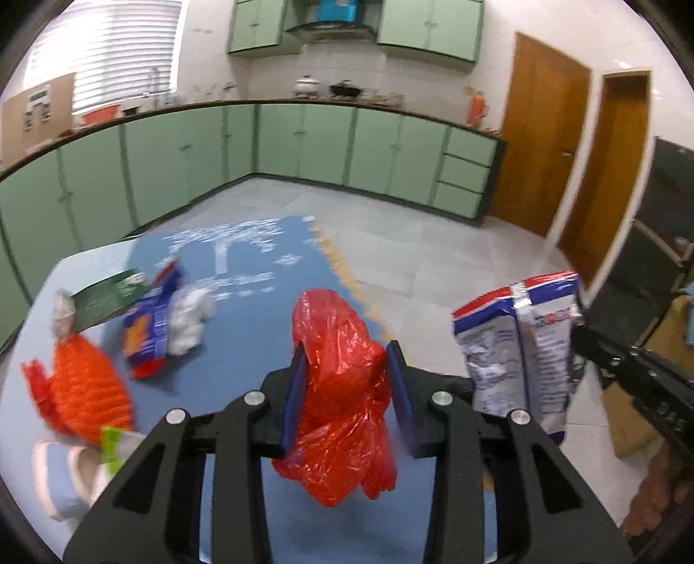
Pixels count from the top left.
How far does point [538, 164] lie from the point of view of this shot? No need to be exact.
193 centimetres

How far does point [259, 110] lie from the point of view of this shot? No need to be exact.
196 centimetres

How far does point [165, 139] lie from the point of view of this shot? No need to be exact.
121 centimetres

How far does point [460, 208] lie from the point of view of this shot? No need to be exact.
197 centimetres

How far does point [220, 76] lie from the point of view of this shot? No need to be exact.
183 centimetres

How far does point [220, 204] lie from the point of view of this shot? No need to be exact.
177 centimetres

